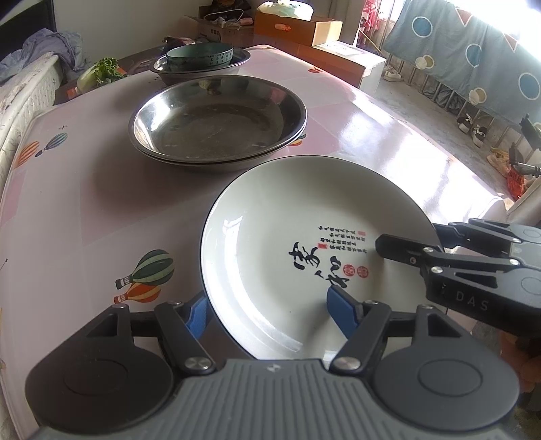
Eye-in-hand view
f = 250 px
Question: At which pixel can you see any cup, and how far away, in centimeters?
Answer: Cup not visible

Question: So how far away from us is the table seen at (84,202) in this picture? Report lengths in centimeters. A rough figure will do.
Answer: ~20 centimetres

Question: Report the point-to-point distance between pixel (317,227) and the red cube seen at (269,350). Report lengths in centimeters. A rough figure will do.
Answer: Not in view

Question: Depth reading at the white ceramic plate seen at (287,237)? Report lengths in centimeters. A rough figure will do.
Answer: ~19 centimetres

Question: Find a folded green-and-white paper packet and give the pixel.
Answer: Folded green-and-white paper packet not found

Question: Find the real distance, not the image one, between pixel (236,281) and pixel (122,190). Report lengths in centimeters. A rough figure will do.
Answer: ~16 centimetres

